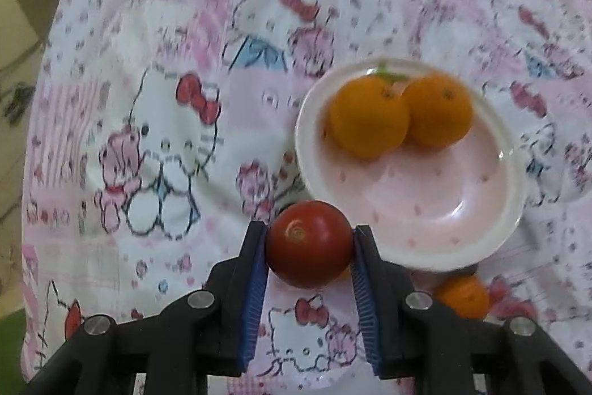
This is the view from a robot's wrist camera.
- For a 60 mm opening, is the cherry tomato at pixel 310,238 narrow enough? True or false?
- True
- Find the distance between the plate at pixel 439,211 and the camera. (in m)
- 0.260 m
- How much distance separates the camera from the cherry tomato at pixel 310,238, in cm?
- 10.4 cm
